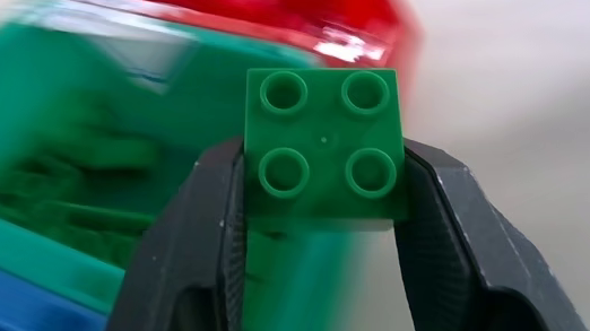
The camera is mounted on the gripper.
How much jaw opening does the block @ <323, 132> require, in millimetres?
Around 32 millimetres across.

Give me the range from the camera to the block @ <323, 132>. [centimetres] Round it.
Maybe 9 centimetres.

